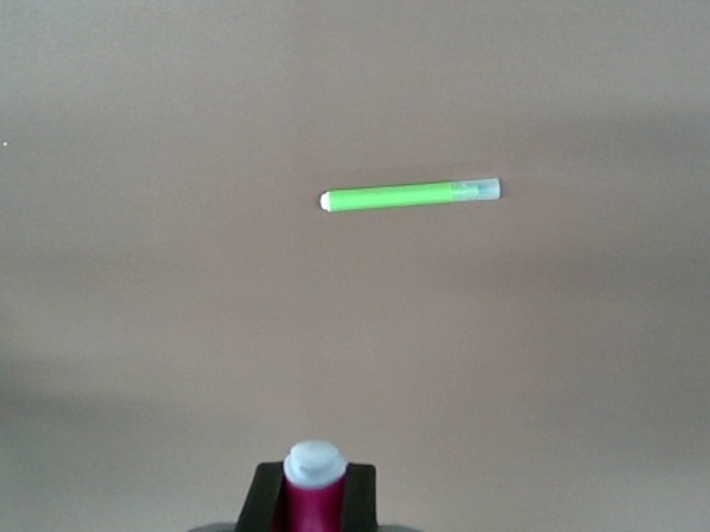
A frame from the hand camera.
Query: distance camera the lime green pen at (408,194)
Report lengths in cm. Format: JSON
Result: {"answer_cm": 46.6}
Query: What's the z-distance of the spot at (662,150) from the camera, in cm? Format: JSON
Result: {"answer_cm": 44.7}
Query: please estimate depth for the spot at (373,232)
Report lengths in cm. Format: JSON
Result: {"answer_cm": 48.2}
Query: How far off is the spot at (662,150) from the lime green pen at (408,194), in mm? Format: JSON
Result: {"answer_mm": 187}
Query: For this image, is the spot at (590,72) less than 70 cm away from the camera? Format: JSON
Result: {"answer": true}
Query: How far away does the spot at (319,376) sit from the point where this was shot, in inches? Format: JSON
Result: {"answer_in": 21.0}
